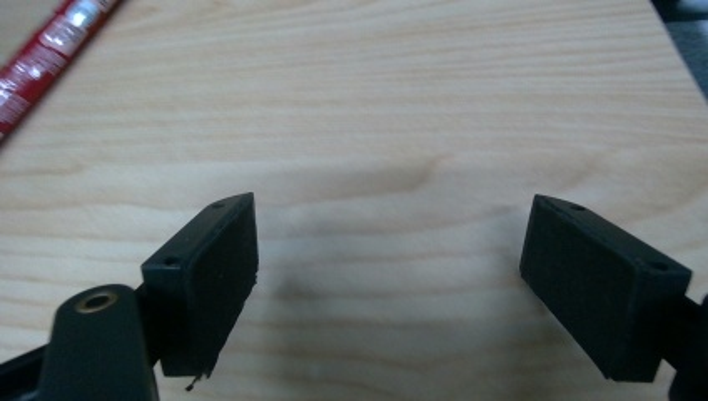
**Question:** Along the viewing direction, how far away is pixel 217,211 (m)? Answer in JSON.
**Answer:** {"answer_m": 0.084}

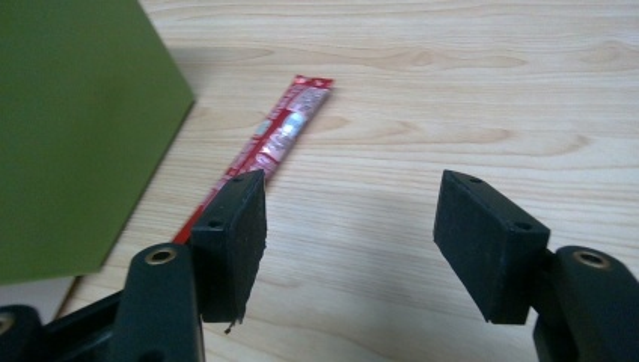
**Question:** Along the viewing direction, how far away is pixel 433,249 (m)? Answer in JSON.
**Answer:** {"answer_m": 0.138}

